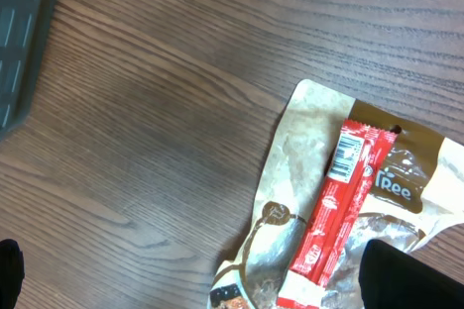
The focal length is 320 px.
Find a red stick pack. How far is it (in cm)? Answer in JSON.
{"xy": [366, 142], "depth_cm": 21.5}
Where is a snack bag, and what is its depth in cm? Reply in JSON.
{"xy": [429, 178], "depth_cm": 22.9}
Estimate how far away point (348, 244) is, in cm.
8.7
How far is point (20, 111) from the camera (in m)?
0.286
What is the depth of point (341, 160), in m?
0.222
